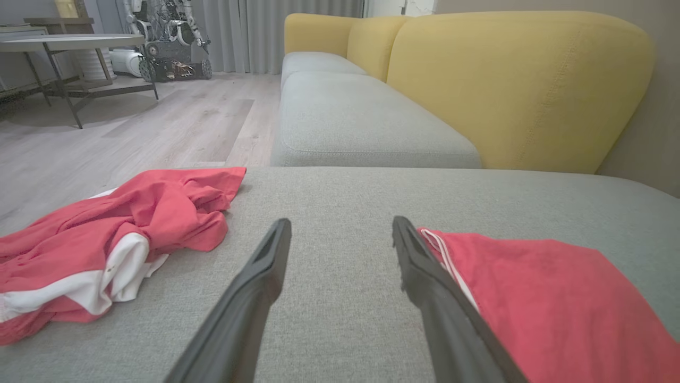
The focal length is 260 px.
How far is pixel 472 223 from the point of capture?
1.088 ft

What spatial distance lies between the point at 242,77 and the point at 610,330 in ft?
11.758

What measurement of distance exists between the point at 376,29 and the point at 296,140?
1.495 meters

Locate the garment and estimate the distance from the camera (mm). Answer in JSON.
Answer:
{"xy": [558, 298], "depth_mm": 207}

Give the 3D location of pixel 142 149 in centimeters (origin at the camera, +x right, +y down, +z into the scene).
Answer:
(-102.0, -27.6, 130.0)

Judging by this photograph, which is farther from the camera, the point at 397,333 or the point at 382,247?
the point at 382,247

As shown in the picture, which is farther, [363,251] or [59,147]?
[59,147]

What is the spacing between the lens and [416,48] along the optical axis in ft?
3.851

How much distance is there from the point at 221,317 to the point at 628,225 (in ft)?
1.776

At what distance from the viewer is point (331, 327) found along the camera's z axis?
0.694 ft

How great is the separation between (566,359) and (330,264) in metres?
0.199

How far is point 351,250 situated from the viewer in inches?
11.06

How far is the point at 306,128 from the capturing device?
26.78 inches

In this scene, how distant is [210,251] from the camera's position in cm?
27.0

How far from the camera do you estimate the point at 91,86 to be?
2.209 metres

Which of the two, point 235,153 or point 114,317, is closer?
point 114,317

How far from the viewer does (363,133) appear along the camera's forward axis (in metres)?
0.676

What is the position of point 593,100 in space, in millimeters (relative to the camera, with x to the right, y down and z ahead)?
(587, -238, 576)
